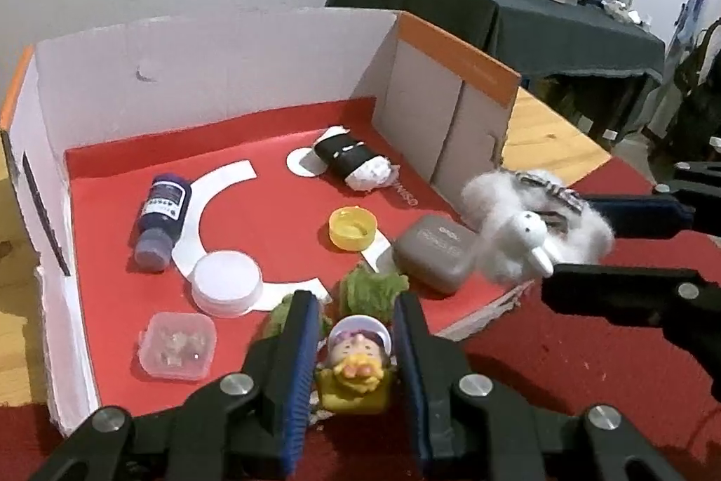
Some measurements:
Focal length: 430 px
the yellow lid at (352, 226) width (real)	3.1cm
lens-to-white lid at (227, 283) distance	22.5cm
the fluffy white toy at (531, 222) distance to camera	12.1cm
